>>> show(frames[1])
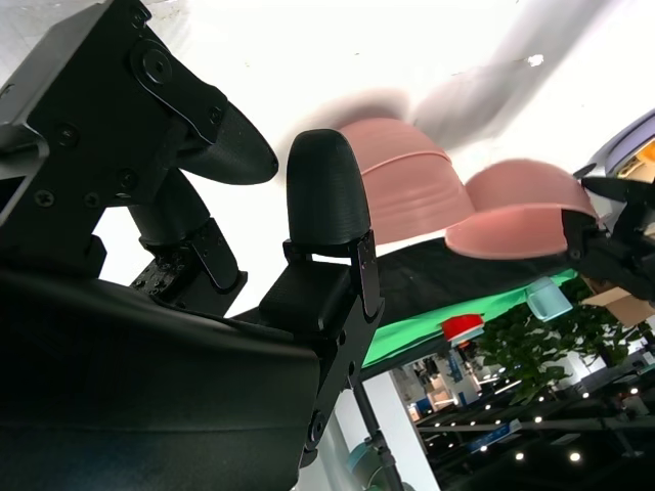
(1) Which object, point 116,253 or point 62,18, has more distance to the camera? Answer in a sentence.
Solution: It's point 116,253.
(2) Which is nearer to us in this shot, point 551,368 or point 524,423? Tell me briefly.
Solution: point 551,368
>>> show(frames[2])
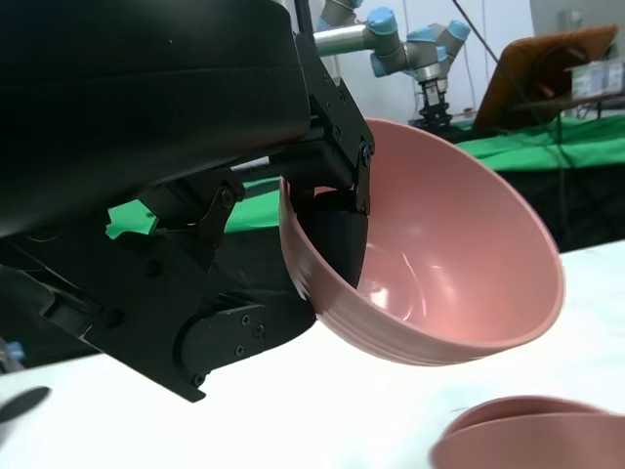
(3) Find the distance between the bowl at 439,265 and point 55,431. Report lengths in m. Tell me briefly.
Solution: About 0.41 meters, straight-line.
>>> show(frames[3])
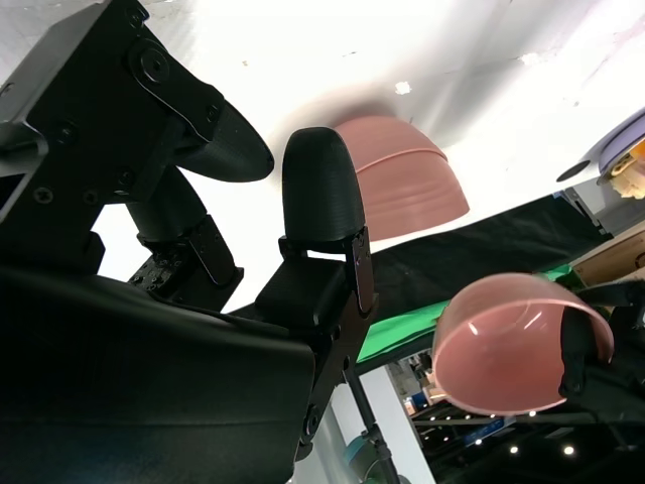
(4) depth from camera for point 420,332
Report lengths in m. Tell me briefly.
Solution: Around 1.00 meters.
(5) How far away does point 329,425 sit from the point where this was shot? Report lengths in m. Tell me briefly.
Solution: Looks like 1.82 meters.
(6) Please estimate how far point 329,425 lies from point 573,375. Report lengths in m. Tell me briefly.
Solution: About 1.72 meters apart.
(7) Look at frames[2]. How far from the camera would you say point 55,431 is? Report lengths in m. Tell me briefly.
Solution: Roughly 0.38 meters.
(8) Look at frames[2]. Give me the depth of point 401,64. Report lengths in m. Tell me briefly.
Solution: Approximately 1.15 meters.
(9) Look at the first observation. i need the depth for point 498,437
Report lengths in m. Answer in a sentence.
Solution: It's about 4.67 meters away.
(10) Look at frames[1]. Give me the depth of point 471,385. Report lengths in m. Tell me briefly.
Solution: About 4.93 meters from the camera.
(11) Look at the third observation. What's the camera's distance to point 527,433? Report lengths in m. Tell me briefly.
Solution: Roughly 4.49 meters from the viewpoint.
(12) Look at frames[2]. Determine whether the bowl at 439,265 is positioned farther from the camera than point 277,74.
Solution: yes
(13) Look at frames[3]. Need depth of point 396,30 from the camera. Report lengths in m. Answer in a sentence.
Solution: I'd say 0.25 meters.
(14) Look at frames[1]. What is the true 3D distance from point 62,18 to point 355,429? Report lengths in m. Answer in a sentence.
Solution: I get 1.90 meters.
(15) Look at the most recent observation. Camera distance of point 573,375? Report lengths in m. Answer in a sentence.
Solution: I'd estimate 0.28 meters.
